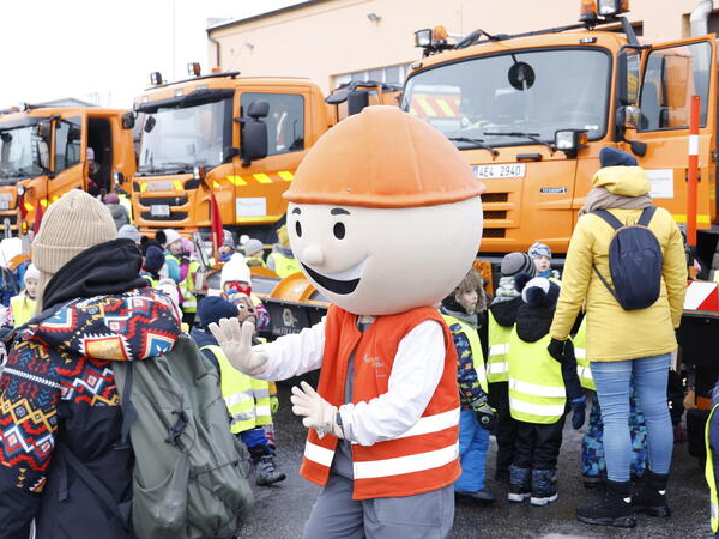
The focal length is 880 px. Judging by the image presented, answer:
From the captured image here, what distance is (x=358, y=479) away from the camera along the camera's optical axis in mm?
2577

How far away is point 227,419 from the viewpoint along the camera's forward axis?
269cm

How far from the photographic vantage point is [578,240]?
4.36 m

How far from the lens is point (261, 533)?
4511 millimetres

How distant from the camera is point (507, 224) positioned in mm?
6596

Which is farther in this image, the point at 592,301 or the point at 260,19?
the point at 260,19

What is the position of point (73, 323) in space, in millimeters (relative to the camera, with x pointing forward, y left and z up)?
(2358, 763, -146)

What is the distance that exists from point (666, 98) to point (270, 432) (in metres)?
3.68

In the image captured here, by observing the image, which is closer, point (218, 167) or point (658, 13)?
point (218, 167)

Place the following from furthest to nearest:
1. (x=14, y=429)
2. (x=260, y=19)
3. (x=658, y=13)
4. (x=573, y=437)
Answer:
(x=260, y=19)
(x=658, y=13)
(x=573, y=437)
(x=14, y=429)

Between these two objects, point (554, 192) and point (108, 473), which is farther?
point (554, 192)

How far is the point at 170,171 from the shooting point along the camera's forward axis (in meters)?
11.2

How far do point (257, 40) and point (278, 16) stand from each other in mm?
1006

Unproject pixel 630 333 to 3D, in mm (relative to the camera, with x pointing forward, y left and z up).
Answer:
(4267, -1328, -314)

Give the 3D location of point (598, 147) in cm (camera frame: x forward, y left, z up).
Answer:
(633, -173, 88)

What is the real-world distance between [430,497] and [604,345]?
2.01 meters

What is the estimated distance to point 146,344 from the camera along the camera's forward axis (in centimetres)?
245

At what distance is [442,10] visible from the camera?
17.6 m

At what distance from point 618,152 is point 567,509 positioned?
1.92 m

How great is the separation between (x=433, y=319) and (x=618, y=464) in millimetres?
2188

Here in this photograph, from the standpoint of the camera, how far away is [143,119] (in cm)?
1174

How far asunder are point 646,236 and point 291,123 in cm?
746

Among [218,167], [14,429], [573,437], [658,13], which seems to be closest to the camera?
[14,429]
